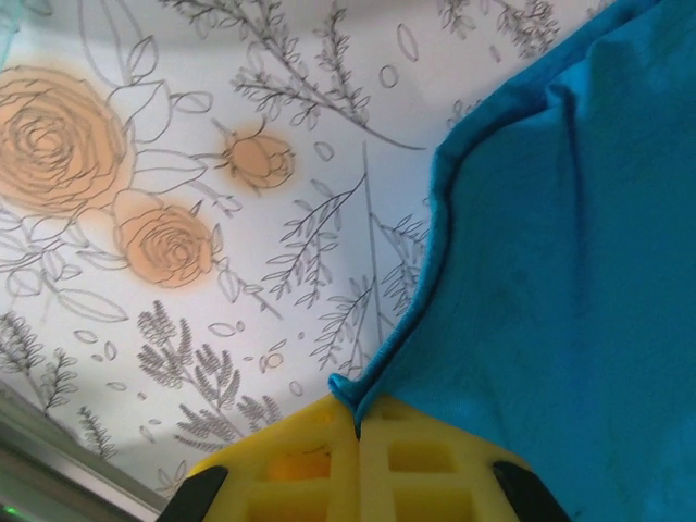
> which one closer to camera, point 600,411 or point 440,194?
Point 440,194 is closest.
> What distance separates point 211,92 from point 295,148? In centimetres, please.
My estimate is 2.8 cm.
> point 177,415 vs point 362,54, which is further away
Point 177,415 is the farther one.
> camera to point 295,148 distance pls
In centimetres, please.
About 13.1 cm from the camera.
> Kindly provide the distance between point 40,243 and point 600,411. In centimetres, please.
~23.7 cm
